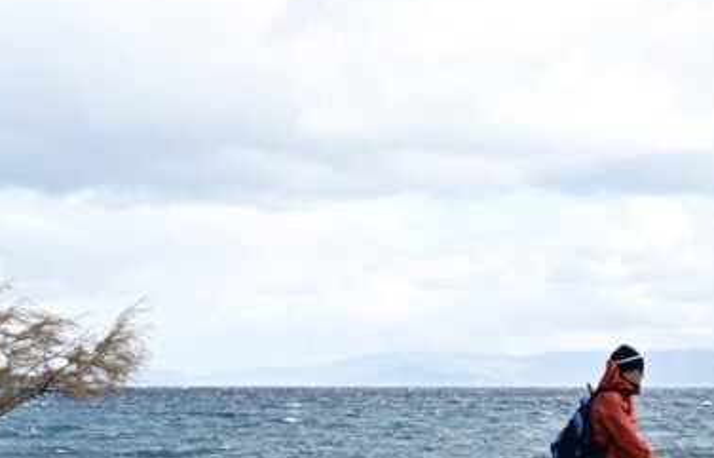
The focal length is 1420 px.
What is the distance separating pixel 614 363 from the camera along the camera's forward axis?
8.57 m

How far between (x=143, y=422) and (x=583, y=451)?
2847 inches

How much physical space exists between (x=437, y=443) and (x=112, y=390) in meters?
44.1

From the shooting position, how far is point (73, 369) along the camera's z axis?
15914 millimetres

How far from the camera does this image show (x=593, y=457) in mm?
8573

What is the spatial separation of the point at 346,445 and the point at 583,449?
51391 millimetres

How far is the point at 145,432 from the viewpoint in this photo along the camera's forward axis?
67.8 meters

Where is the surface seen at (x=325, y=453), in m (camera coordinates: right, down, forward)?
(-1.21, 8.61, 54.30)

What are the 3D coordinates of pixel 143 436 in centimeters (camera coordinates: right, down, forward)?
(-972, 942, 6435)

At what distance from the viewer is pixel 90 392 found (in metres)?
16.0

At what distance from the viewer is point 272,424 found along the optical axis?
7915cm

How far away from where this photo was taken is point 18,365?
1573 centimetres

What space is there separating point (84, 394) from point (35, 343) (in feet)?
2.60

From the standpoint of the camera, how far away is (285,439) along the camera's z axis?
63.8 meters

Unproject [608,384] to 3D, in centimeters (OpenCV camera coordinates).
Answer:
(152, 94, 854)

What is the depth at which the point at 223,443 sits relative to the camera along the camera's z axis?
195 ft
